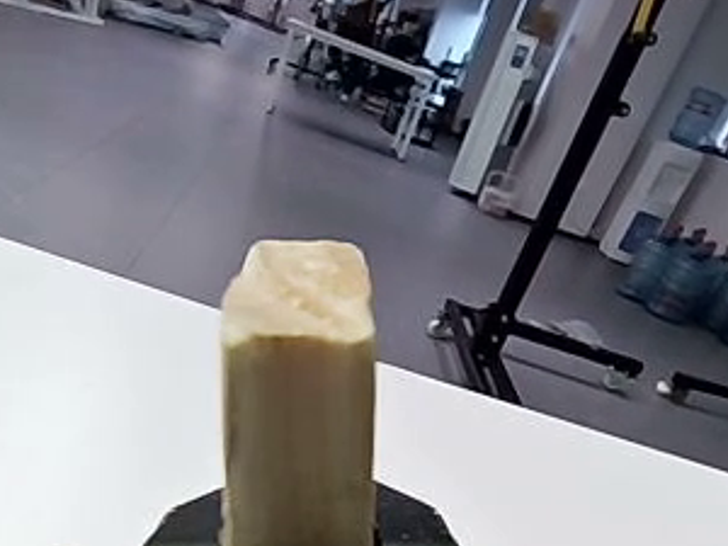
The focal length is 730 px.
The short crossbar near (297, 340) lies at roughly 5.9 cm from the camera.
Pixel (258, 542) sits 6.0 cm from the camera.
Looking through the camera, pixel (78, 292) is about 39.5 cm away.
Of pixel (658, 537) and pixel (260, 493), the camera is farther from pixel (658, 537).
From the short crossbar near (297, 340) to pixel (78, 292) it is 36.6 cm.
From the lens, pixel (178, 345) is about 38.1 cm away.
